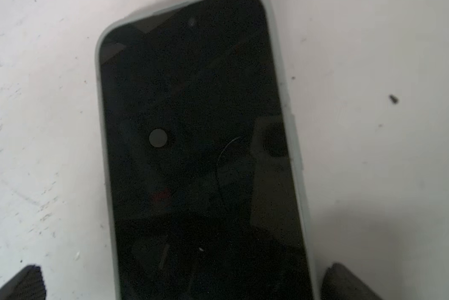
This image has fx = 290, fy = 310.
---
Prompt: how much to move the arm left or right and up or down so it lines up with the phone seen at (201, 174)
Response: 1cm right and 2cm up

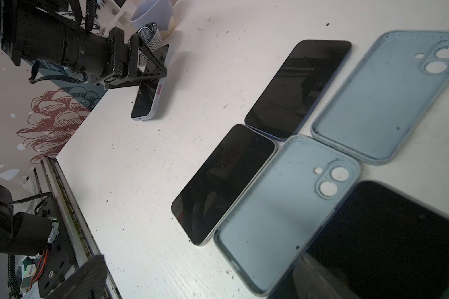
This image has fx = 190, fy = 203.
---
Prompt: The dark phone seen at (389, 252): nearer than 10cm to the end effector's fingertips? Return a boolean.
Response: false

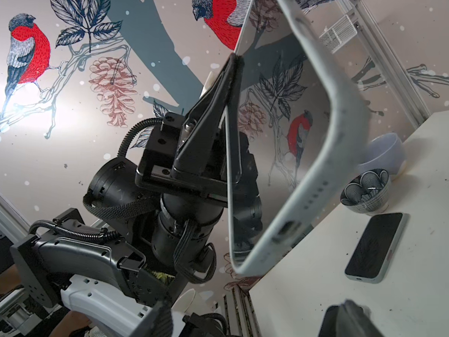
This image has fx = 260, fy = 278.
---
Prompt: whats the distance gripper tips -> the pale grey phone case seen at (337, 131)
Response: approximately 7cm

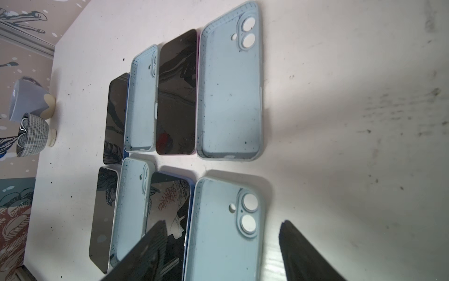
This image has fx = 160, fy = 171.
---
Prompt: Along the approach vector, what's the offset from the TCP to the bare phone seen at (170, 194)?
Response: approximately 8cm

